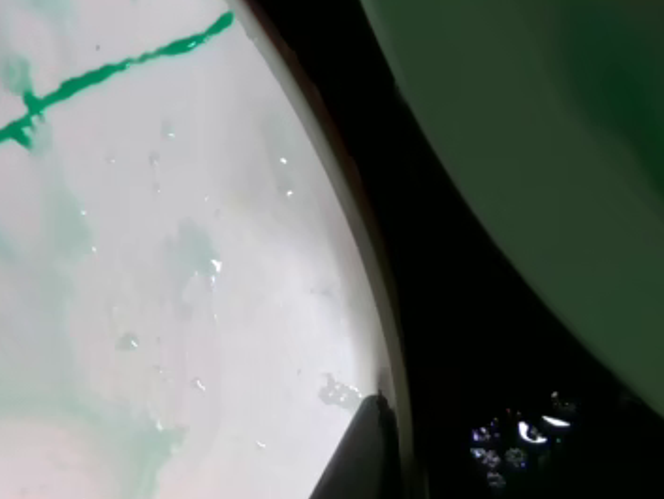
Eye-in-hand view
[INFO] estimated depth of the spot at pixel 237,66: 89 millimetres
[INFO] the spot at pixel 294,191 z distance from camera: 93 millimetres
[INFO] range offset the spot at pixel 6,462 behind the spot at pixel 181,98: 56 millimetres
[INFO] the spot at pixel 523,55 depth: 66 millimetres
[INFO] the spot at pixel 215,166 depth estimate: 96 millimetres
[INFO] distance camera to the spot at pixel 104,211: 109 millimetres
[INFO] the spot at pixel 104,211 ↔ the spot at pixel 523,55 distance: 76 millimetres
